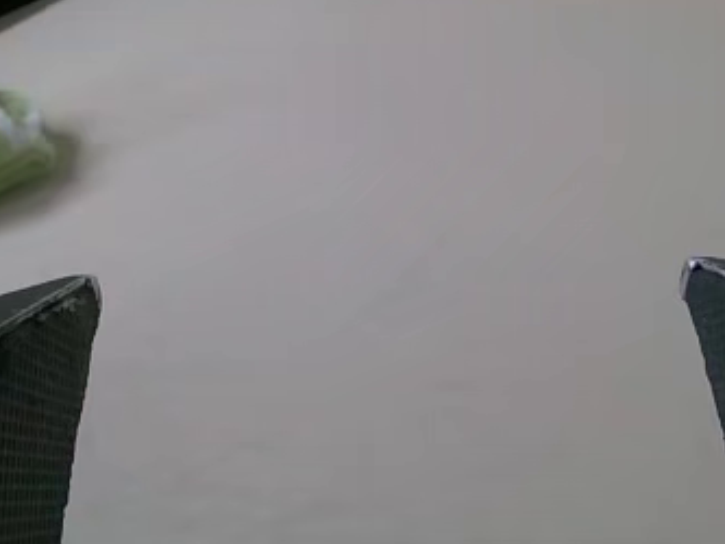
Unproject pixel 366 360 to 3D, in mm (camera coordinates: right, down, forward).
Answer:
(1, 30, 294)

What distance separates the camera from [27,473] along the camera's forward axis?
77 mm

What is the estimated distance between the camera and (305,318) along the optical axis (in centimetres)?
32.2

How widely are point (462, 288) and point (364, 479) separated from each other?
0.091 m

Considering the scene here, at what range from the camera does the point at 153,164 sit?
0.472 m

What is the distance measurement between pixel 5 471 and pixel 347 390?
0.214m

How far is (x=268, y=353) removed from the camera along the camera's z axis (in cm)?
30.9

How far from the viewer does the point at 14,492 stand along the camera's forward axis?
0.074 metres

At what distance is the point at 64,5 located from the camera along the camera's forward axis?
2.678ft

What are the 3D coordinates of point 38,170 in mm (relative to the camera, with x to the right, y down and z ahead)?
(-193, -60, 501)

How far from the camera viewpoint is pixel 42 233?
436 millimetres

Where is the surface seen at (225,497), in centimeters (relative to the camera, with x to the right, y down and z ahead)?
(-4.1, 6.7, 25.6)

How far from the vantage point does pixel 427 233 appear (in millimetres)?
348

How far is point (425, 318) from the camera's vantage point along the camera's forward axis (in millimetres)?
305
